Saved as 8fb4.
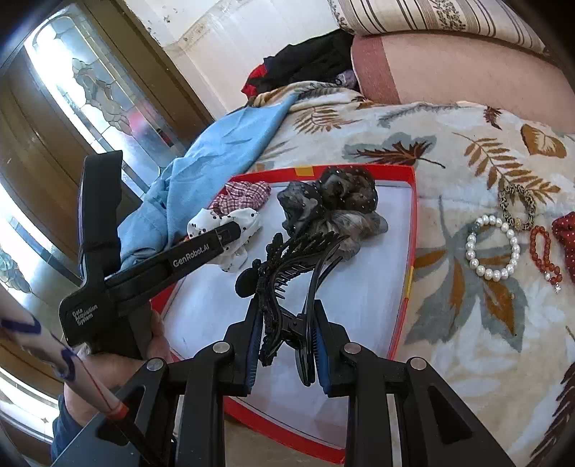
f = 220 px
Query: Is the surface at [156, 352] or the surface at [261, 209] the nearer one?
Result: The surface at [156, 352] is closest.
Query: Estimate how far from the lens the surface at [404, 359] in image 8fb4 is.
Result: It's about 5.0 in away.
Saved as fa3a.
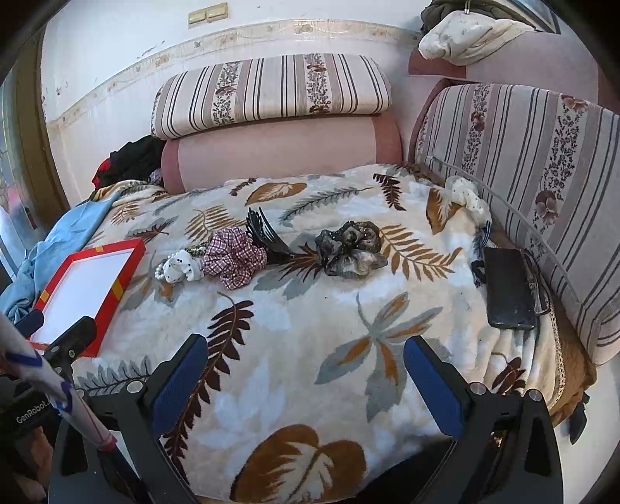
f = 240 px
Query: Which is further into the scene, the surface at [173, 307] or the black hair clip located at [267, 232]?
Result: That would be the black hair clip located at [267, 232].
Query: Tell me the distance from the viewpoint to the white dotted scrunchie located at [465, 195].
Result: 14.0 in or so.
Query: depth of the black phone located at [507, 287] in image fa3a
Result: Estimated at 9.9 in.
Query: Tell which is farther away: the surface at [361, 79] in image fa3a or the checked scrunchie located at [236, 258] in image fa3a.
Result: The surface at [361, 79] in image fa3a sits farther back.
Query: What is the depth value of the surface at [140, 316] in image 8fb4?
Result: Around 4.3 in.
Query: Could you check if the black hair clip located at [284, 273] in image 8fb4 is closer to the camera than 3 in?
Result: No.
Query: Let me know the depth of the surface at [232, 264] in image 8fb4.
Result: The camera is 9.0 in from the surface at [232, 264] in image 8fb4.
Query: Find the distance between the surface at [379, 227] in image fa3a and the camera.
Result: Somewhere near 16.1 in.
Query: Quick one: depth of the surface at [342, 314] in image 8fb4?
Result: Somewhere near 6.5 in.
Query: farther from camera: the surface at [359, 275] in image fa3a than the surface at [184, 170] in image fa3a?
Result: No.
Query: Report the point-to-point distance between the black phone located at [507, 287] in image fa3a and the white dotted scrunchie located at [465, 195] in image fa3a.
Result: Approximately 7.5 in.
